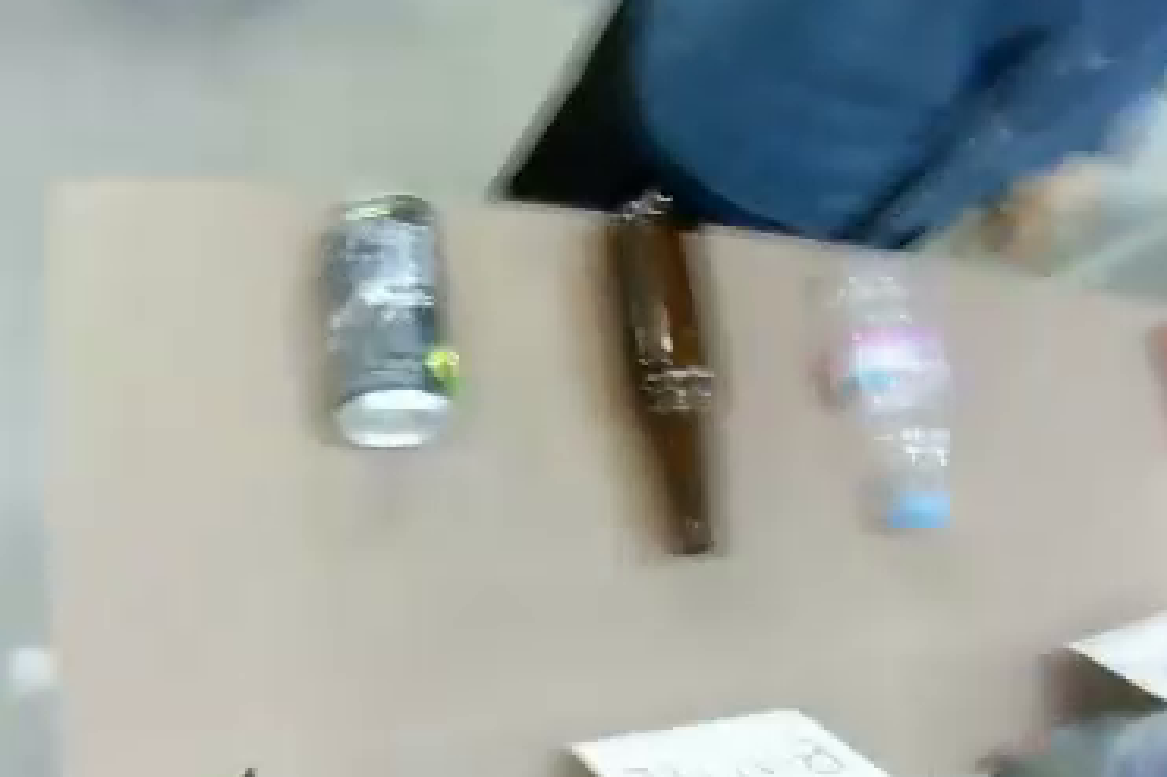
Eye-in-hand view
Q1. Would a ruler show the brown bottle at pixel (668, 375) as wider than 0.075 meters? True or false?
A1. False

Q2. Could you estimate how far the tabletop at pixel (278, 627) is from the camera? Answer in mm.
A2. Somewhere near 497 millimeters.

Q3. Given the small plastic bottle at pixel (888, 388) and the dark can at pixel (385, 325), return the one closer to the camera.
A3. The dark can, by the look of it.

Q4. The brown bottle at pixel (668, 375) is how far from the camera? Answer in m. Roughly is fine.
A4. Maybe 0.57 meters.

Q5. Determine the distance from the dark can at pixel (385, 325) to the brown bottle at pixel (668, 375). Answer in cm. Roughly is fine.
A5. Looks like 15 centimeters.

